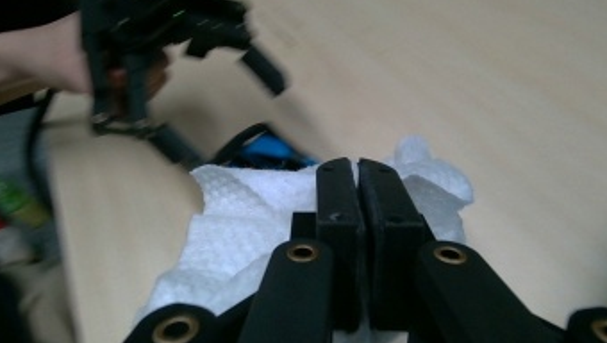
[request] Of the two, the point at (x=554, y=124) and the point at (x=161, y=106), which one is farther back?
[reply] the point at (x=161, y=106)
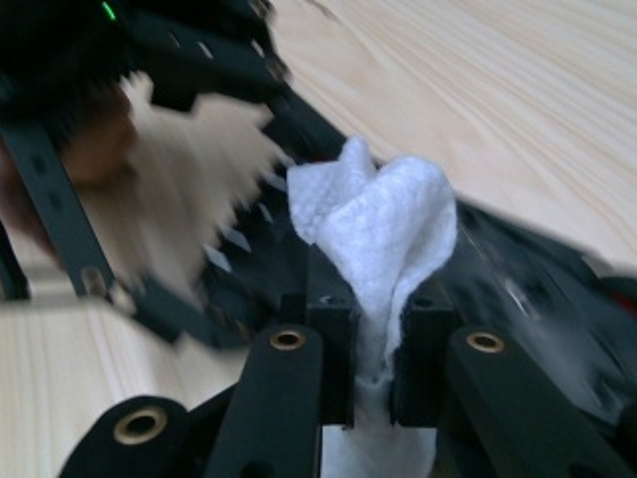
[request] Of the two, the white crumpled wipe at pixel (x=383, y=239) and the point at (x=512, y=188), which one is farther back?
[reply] the point at (x=512, y=188)
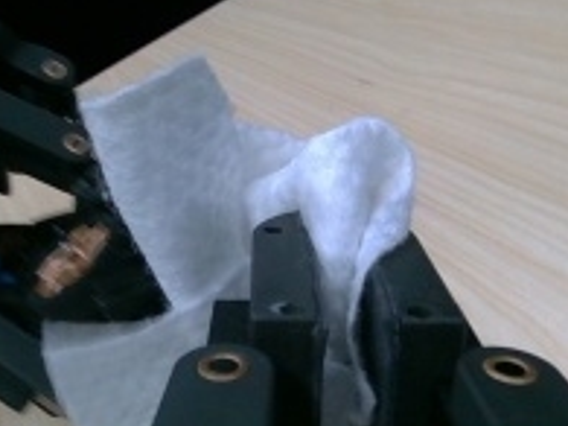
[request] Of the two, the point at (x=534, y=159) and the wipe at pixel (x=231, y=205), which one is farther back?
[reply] the point at (x=534, y=159)
